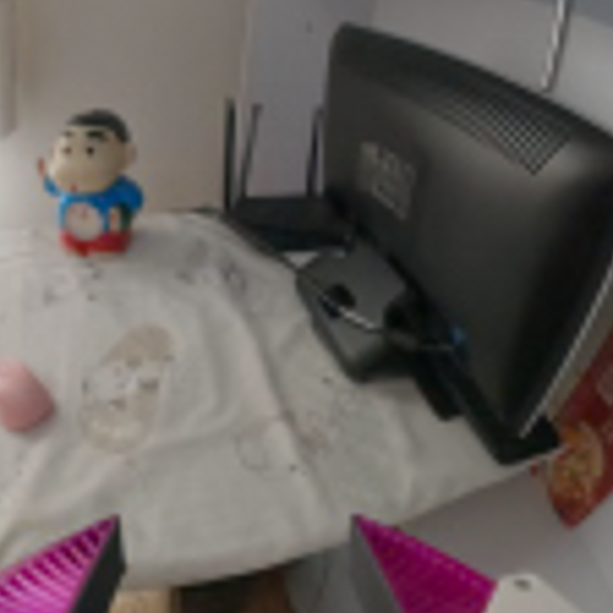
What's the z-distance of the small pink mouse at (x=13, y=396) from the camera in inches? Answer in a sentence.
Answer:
In camera coordinates, the small pink mouse at (x=13, y=396) has a depth of 16.7 inches.
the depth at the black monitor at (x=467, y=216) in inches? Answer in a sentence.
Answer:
The black monitor at (x=467, y=216) lies at roughly 17.5 inches from the camera.
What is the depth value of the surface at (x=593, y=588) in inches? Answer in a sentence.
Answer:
The depth at the surface at (x=593, y=588) is 22.7 inches.
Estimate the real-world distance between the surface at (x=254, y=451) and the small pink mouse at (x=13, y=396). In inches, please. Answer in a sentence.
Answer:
distance from the surface at (x=254, y=451) to the small pink mouse at (x=13, y=396) is roughly 10.4 inches
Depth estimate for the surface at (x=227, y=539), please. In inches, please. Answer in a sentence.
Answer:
The surface at (x=227, y=539) is at a depth of 15.7 inches.
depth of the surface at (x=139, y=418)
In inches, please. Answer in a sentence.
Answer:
The distance from the camera to the surface at (x=139, y=418) is 19.0 inches.
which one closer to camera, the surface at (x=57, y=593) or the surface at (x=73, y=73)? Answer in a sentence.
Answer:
The surface at (x=57, y=593) and the surface at (x=73, y=73) differ in depth, and the closer of them is the surface at (x=57, y=593).
